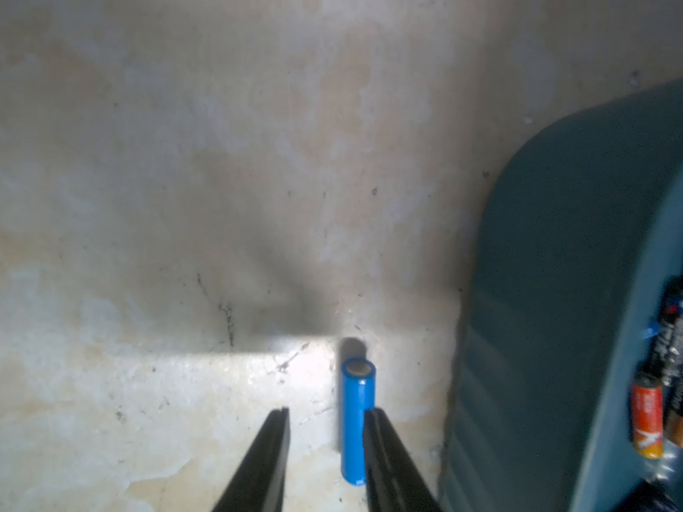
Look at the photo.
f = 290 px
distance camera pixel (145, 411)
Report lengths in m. 0.112 m
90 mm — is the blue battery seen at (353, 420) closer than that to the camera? no
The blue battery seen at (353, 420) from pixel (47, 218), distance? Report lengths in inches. 4.9 in
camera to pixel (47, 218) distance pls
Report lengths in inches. 3.6 in
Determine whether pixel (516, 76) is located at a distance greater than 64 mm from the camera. yes
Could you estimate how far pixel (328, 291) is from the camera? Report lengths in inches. 4.5 in
